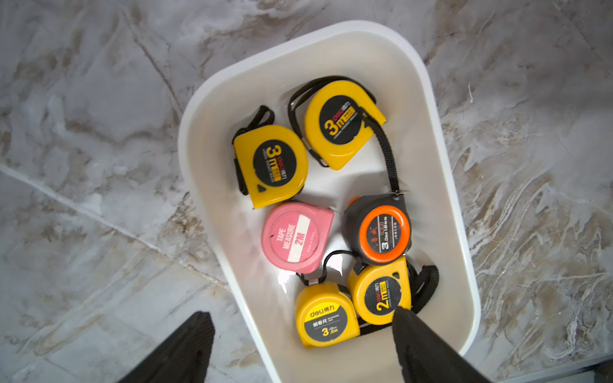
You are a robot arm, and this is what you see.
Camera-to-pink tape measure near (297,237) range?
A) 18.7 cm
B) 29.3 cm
A)
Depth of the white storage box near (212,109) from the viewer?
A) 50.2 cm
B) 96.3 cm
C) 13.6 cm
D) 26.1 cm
C)
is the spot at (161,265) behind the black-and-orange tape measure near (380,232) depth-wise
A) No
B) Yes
B)
